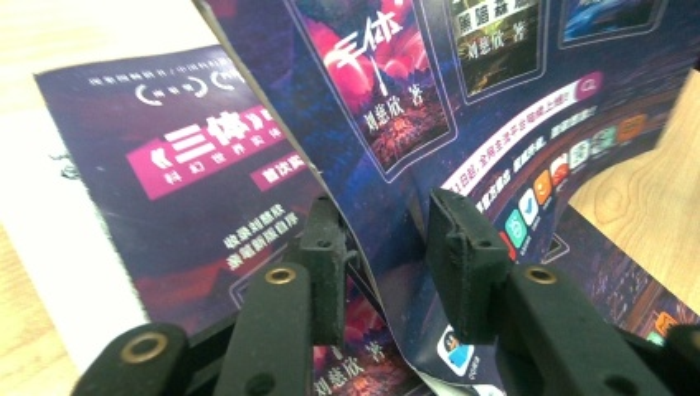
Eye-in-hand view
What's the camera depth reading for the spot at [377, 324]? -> 12.5 centimeters
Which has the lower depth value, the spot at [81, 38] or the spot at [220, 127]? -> the spot at [220, 127]
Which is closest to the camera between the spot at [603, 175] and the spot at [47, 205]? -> the spot at [47, 205]
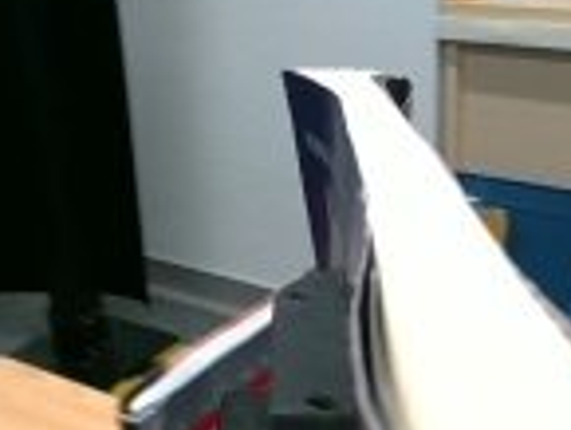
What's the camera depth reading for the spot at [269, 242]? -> 191.8 centimeters
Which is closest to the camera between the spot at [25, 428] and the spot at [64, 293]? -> the spot at [25, 428]
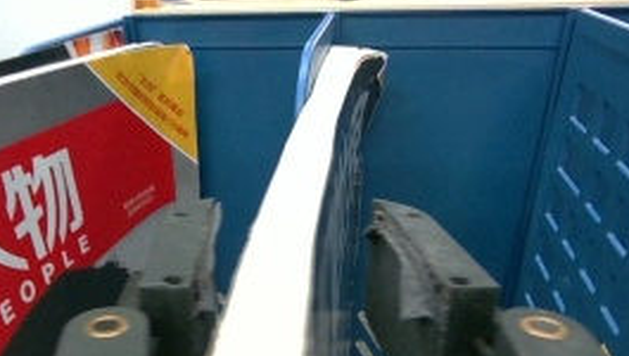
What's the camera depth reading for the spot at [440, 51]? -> 19.8 centimeters
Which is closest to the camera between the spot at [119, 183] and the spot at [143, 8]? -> the spot at [119, 183]
